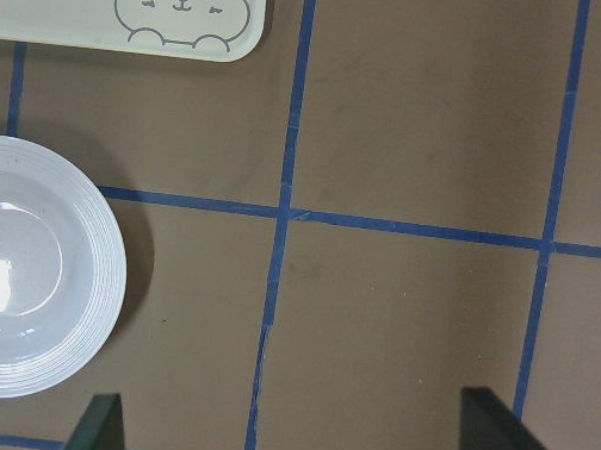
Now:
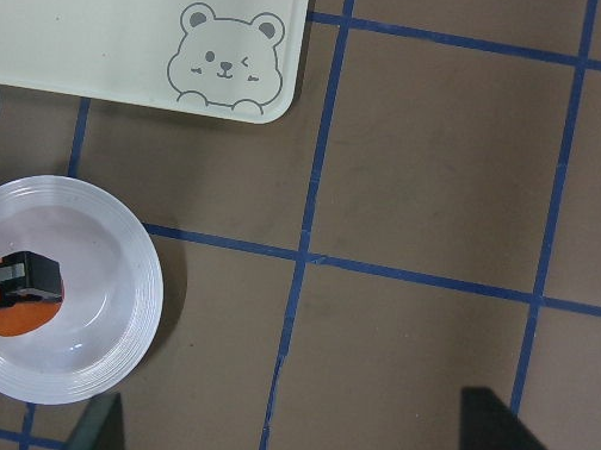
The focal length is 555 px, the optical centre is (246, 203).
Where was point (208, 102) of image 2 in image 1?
[164, 41]
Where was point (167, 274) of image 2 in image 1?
[130, 242]
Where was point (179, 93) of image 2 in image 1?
[130, 31]
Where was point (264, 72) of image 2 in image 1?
[227, 1]
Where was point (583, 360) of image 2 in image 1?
[599, 309]
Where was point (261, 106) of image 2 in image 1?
[227, 42]
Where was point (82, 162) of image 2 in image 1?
[22, 119]
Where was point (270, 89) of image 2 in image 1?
[236, 22]
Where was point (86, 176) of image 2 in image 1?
[27, 135]
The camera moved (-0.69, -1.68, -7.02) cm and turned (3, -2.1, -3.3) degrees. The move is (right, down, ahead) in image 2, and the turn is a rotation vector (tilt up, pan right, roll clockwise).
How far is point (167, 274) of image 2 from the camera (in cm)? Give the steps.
Same point in image 1: (130, 242)
Lens distortion: small
Without the rotation = (130, 242) rotated by (-3, 2.1, 3.3) degrees = (148, 265)
Shift in x = 148 - 167 = -19 px
Pixels from centre = 148 - 246 = -98 px
Depth = (focal length * move right - pixels from centre * move ahead) / shift = (555 * (-0.69) - (-98) * (-7.02)) / (-19) = (-382.95 - 687.96) / (-19) = -1070.91 / (-19) = 56.4 cm
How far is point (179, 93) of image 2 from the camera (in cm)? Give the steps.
Same point in image 1: (130, 31)
Lens distortion: small
Without the rotation = (130, 31) rotated by (-3, 2.1, 3.3) degrees = (162, 58)
Shift in y = 58 - 93 = -35 px
Pixels from centre = 58 - 203 = -145 px
Depth = (focal length * move down - pixels from centre * move ahead) / shift = (555 * (-1.68) - (-145) * (-7.02)) / (-35) = (-932.4 - 1017.9) / (-35) = -1950.3 / (-35) = 55.7 cm
